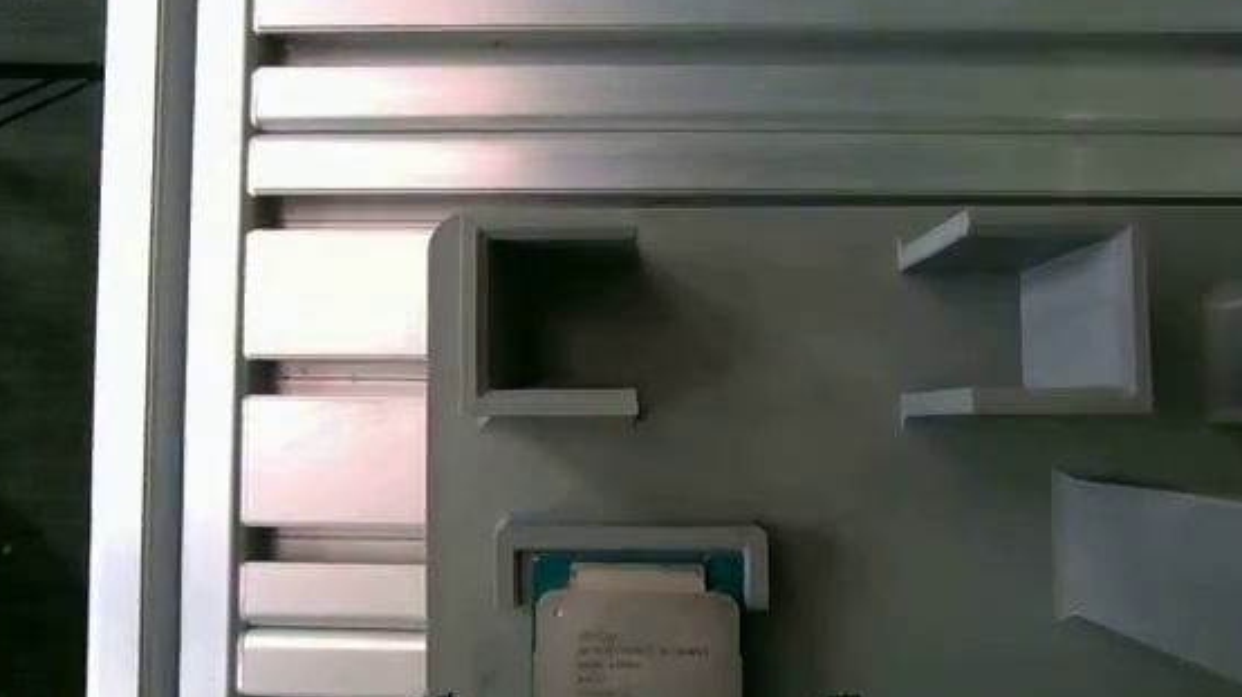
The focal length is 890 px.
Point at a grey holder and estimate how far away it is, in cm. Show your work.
Pixel: (1081, 276)
Opposite edges: (1019, 214), (1027, 413)
Apparent span = sqrt((1027 - 1019)^2 + (413 - 214)^2) = 199 px
Real span: about 3.7 cm
Depth = focal length * real span / apparent span = 890 * 3.7 / 199 = 16.5 cm
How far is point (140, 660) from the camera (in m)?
0.21
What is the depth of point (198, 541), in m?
0.21
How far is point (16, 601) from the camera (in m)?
1.06
